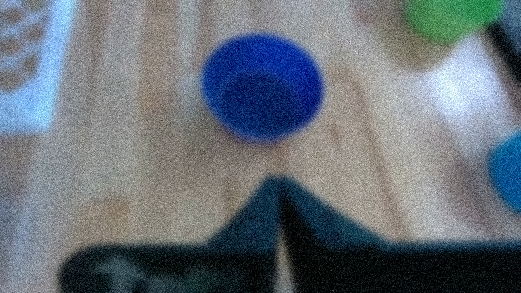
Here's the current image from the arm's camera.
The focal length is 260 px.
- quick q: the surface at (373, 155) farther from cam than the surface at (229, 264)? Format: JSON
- {"answer": true}
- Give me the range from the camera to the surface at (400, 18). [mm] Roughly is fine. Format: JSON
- {"answer_mm": 383}
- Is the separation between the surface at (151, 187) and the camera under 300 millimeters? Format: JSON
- {"answer": true}
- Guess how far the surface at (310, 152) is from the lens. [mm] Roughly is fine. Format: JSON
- {"answer_mm": 284}
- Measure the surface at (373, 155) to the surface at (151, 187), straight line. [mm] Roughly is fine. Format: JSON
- {"answer_mm": 232}
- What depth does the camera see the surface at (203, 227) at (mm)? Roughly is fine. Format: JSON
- {"answer_mm": 242}
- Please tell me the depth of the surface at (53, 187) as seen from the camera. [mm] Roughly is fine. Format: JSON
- {"answer_mm": 240}
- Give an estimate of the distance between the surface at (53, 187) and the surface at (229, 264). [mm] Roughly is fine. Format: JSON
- {"answer_mm": 277}
